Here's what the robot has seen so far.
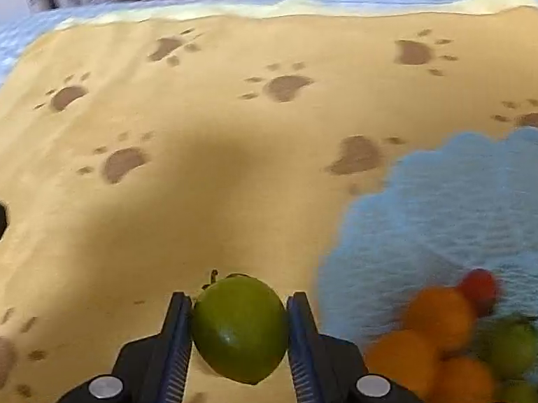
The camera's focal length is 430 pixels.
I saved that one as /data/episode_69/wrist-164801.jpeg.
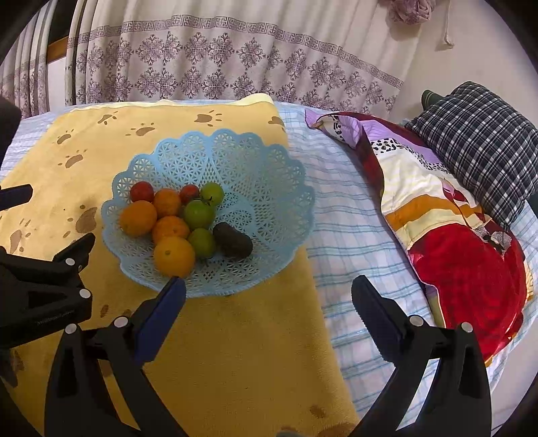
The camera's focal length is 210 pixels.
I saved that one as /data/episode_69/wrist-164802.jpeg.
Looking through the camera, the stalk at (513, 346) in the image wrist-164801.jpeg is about 16.1 centimetres away.
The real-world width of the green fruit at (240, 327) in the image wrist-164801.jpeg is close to 3.0 centimetres.
